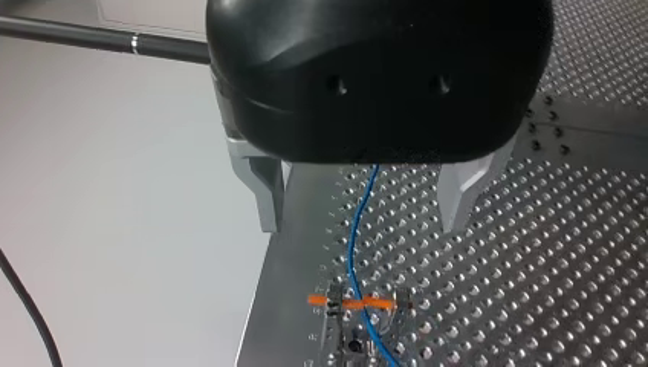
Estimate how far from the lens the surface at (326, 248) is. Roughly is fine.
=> Somewhere near 40 cm.
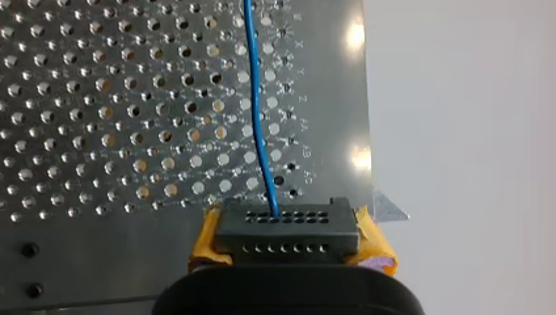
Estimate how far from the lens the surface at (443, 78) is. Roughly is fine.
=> Somewhere near 32 cm.
